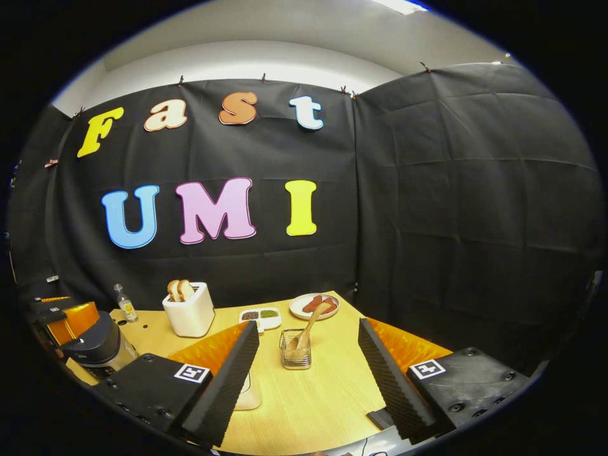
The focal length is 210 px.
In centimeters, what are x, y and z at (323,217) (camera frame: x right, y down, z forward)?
(10.0, -6.2, 104.6)

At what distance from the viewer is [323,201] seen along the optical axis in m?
1.042

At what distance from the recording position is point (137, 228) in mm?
684

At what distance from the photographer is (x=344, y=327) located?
577mm

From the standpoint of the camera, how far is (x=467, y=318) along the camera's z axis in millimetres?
577

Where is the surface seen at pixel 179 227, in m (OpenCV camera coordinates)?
(-0.549, -0.005, 0.772)

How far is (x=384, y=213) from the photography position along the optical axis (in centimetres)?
101.0

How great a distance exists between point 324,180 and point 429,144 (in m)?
0.587

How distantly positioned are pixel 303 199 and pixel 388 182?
0.459 m

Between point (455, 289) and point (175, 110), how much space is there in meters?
1.645

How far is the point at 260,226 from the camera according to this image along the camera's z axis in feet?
3.018

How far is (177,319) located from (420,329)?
107.6 cm

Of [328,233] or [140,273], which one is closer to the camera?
[140,273]

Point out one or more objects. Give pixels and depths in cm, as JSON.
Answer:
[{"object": "chopstick holder", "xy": [295, 349], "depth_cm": 38.1}]

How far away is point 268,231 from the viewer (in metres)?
0.934

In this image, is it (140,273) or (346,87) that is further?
(346,87)

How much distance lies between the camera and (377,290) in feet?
3.434
